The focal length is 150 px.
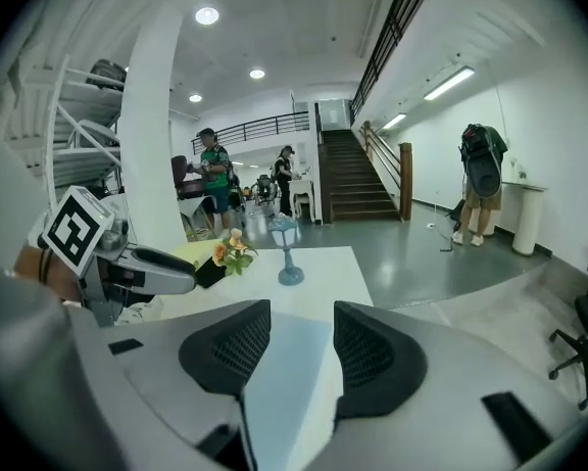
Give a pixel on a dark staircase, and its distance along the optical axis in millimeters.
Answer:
(356, 179), 3134 millimeters

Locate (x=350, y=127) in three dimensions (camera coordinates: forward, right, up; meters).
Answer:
(4.938, 2.175, 4.202)

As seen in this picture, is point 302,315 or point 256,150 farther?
point 256,150

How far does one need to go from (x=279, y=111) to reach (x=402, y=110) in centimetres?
470.6

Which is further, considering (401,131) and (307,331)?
(401,131)

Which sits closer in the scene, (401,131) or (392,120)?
(392,120)

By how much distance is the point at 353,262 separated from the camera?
0.476 metres

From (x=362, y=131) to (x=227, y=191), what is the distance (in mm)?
4325

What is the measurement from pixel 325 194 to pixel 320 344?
2.319m

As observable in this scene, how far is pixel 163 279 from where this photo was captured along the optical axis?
0.148 metres

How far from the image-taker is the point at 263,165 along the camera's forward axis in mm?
6472

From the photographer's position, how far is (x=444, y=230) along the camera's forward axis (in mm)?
1665

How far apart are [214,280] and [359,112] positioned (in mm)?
5300

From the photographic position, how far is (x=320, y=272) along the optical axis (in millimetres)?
452

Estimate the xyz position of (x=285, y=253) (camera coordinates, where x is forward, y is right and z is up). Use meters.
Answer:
(0.407, -0.023, -0.049)

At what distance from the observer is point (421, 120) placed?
7.973ft

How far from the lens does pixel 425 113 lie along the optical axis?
2.217 meters

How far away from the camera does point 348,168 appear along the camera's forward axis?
344.6 centimetres
